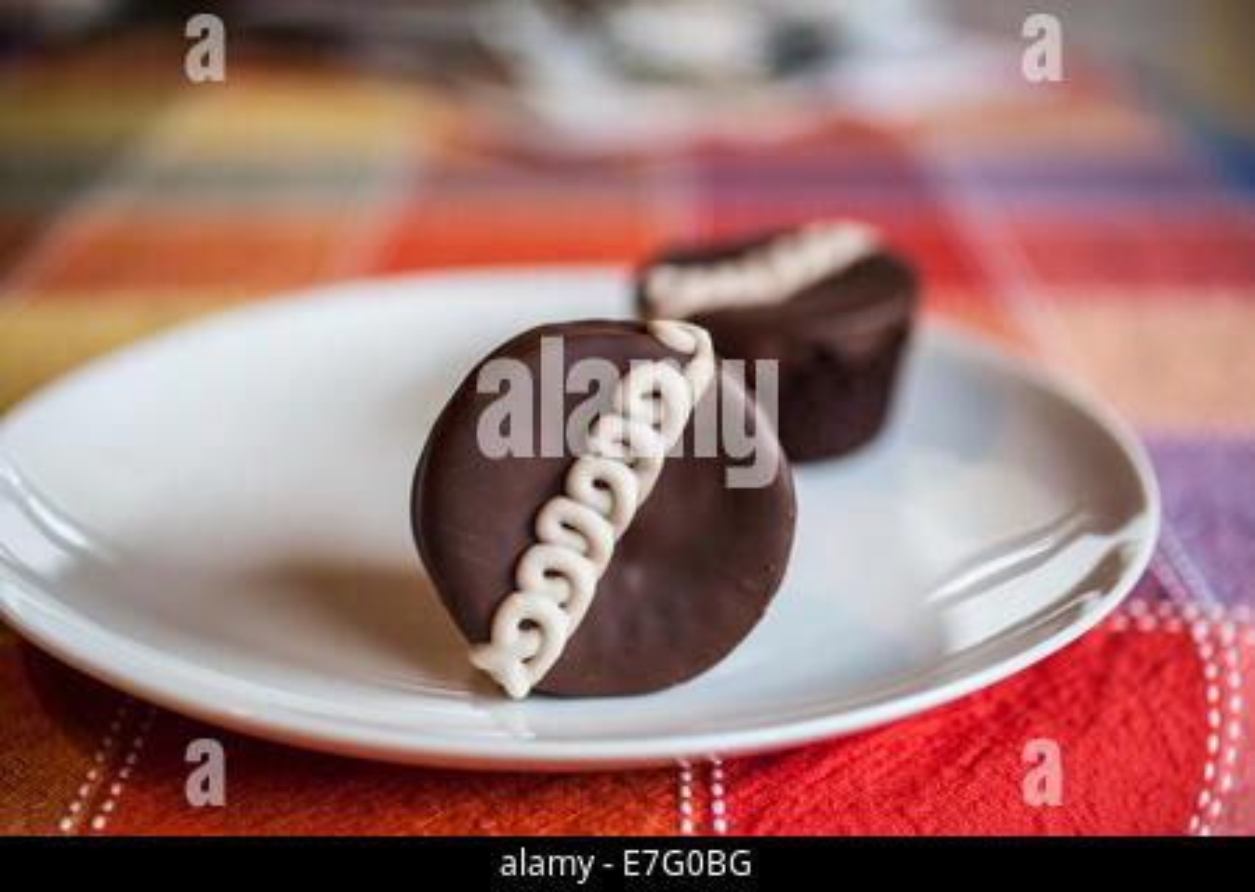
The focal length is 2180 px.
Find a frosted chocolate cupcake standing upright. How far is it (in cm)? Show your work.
Pixel: (799, 321)
Edge pixels: (665, 252), (896, 377)
Size in the image = sqrt((896 - 665)^2 + (377 - 252)^2) = 263 px
Physical size: about 5.2 cm
Distance = focal length * physical size / size in the image = 2180 * 5.2 / 263 = 43.1 cm
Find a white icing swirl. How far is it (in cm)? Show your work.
Pixel: (595, 511)
Edge pixels: (500, 684), (695, 327)
Size in the image = sqrt((695 - 500)^2 + (684 - 327)^2) = 407 px
Physical size: about 6.2 cm
Distance = focal length * physical size / size in the image = 2180 * 6.2 / 407 = 33.2 cm
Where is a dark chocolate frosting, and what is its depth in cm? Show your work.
Pixel: (653, 558)
Edge pixels: (422, 458), (773, 592)
Size in the image = sqrt((773 - 422)^2 + (592 - 458)^2) = 376 px
Physical size: about 5.8 cm
Distance = focal length * physical size / size in the image = 2180 * 5.8 / 376 = 33.6 cm
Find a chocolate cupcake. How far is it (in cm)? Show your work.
Pixel: (603, 508)
Edge pixels: (564, 692), (642, 324)
Size in the image = sqrt((642 - 564)^2 + (692 - 324)^2) = 376 px
Physical size: about 5.8 cm
Distance = focal length * physical size / size in the image = 2180 * 5.8 / 376 = 33.6 cm
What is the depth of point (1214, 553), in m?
0.400
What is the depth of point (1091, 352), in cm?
50.1
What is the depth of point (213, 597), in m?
0.363
